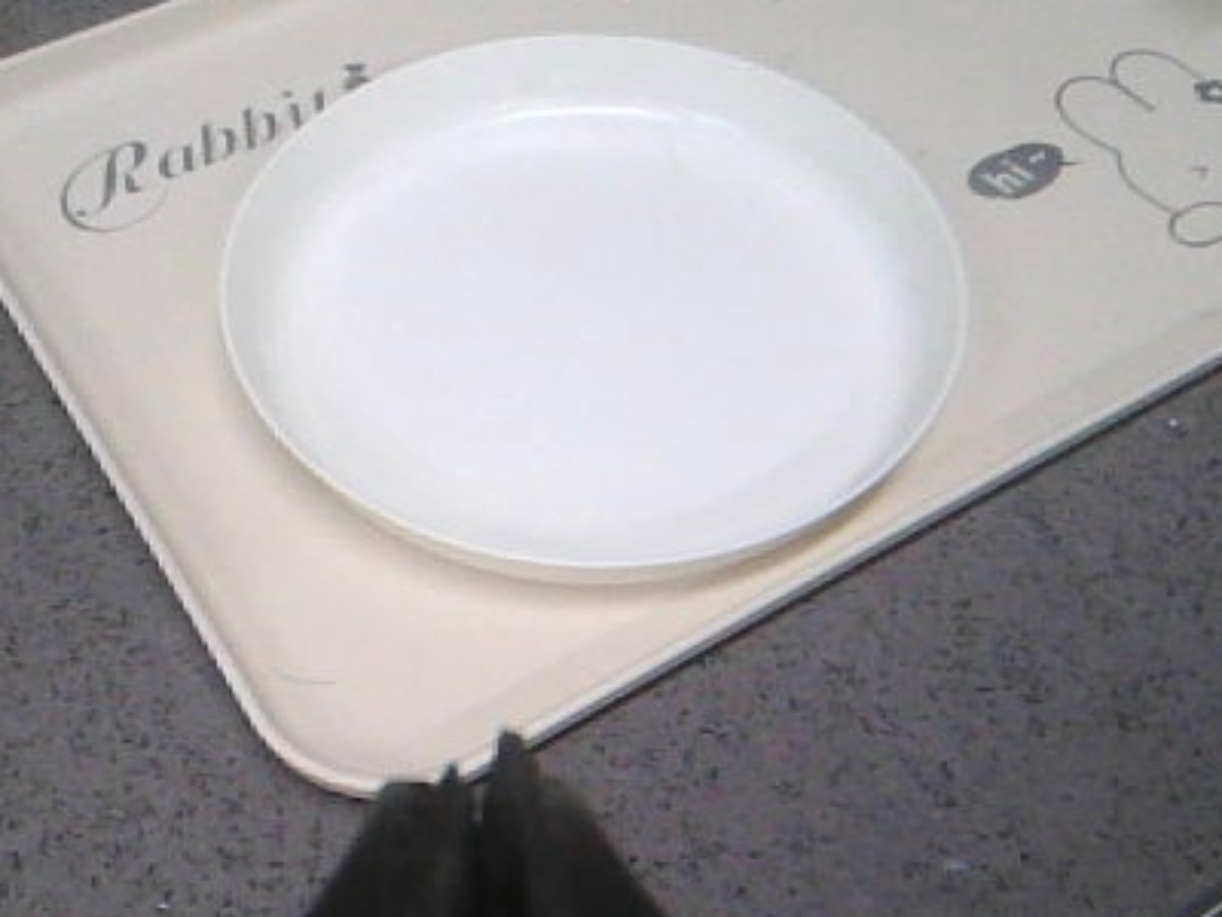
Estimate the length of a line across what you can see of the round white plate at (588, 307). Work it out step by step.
True size ≈ 18.1 cm
Opposite edges: (224, 308), (963, 308)
Apparent size = 963 - 224 = 739 px
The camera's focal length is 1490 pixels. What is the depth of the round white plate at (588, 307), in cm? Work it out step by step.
Depth = focal length * true size / apparent size = 1490 * 18.1 / 739 = 36.5 cm
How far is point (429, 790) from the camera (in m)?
0.12
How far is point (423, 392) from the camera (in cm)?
37.0
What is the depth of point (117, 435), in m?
0.37
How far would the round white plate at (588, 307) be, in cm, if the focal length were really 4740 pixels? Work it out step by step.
Depth = focal length * true size / apparent size = 4740 * 18.1 / 739 = 116.1 cm
